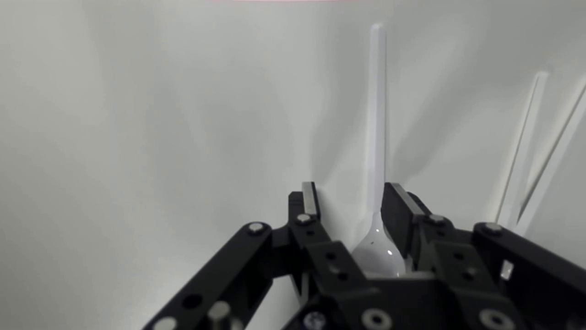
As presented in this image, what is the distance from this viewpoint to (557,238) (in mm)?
182

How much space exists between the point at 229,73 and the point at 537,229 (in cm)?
19.3

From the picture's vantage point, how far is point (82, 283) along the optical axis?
0.671 ft

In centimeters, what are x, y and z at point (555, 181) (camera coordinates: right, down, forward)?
(14.6, 0.9, 17.1)

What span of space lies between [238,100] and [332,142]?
55mm

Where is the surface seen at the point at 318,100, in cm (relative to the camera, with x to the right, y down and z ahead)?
(1.6, -3.3, 16.2)

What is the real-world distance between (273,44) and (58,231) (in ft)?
0.562

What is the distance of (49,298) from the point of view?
210 millimetres

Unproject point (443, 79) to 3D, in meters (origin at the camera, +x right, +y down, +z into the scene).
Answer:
(0.078, -0.043, 0.157)

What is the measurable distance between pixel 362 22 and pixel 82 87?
0.481 feet

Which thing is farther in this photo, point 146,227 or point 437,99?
point 146,227

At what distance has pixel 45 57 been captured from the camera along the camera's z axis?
16.0 cm

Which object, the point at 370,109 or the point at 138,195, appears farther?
the point at 138,195

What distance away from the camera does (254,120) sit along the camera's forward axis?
0.167 m

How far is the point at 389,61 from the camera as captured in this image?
0.508 ft

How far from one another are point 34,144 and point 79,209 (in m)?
0.044

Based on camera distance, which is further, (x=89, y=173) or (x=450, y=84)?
(x=89, y=173)

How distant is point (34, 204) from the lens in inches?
7.38

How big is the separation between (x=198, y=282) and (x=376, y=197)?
0.386 ft

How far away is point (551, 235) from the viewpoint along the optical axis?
0.181m

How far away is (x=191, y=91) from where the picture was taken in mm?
163
